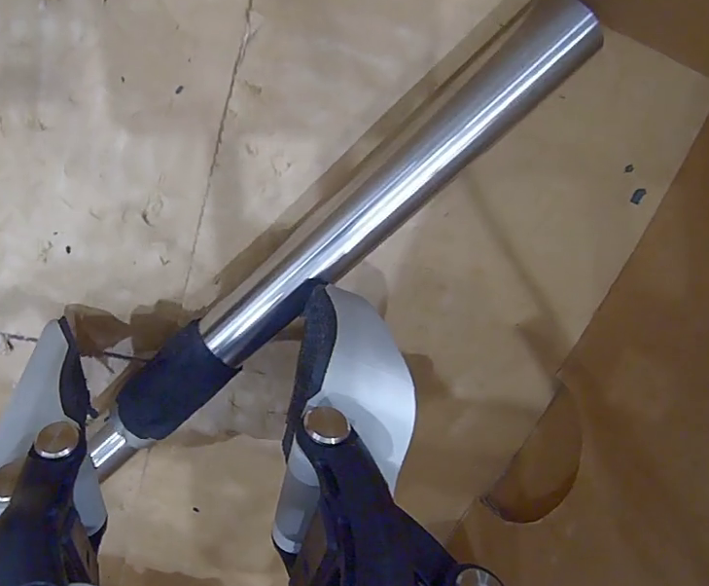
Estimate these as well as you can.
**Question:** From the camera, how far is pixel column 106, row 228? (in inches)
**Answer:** 16.7 in

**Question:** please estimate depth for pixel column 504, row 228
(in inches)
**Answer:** 20.4 in

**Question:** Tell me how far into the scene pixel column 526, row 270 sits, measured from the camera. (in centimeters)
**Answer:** 54.6 cm

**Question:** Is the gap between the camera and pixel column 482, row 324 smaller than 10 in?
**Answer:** No

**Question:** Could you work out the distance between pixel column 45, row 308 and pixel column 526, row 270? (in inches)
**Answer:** 20.3 in

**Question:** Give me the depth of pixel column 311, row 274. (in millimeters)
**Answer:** 423 mm

